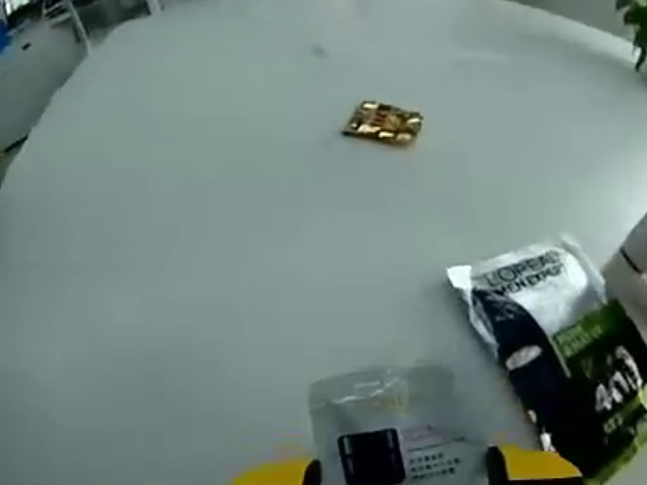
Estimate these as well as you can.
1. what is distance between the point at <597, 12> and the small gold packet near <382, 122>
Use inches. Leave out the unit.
111.3
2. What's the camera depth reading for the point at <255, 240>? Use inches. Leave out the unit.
9.1
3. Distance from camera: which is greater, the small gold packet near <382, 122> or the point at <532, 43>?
point at <532, 43>
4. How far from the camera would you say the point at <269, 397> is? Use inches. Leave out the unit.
6.6
